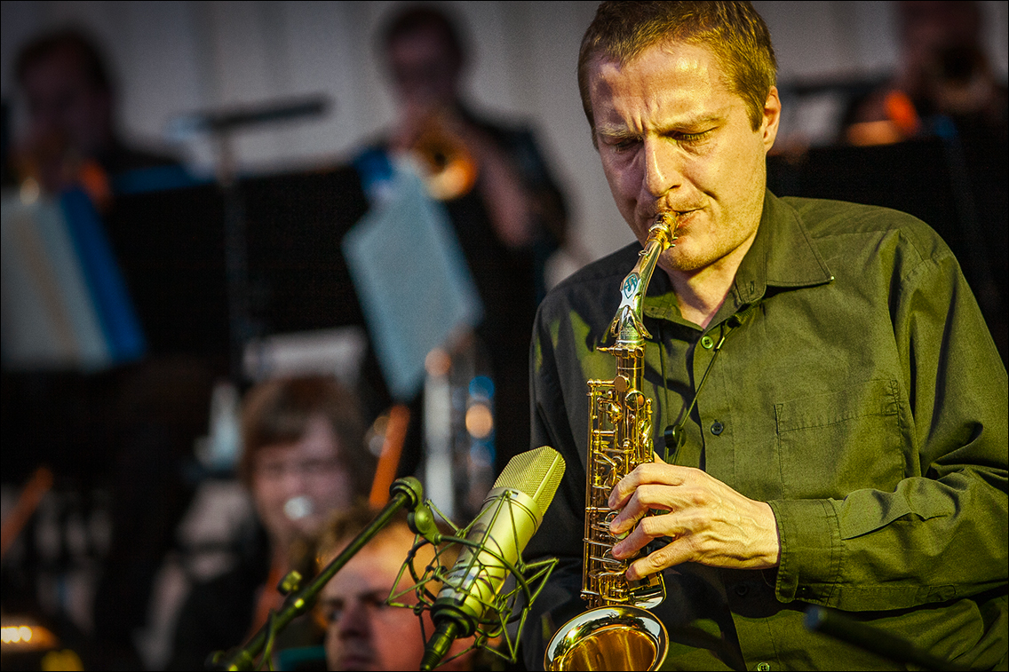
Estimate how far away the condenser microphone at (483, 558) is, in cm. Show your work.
Opposite edges: (552, 448), (421, 669)
Real span across the view ≈ 24.5 cm
Apparent span = √((552 − 421)² + (669 − 448)²) = 257 px
Focal length ≈ 4000 px
Depth = focal length × real span / apparent span = 4000 × 24.5 / 257 = 381.3 cm
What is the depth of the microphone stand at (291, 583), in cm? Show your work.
Opposite edges: (413, 477), (226, 670)
Real span across the view ≈ 25.4 cm
Apparent span = √((413 − 226)² + (670 − 477)²) = 269 px
Depth = focal length × real span / apparent span = 4000 × 25.4 / 269 = 377.7 cm
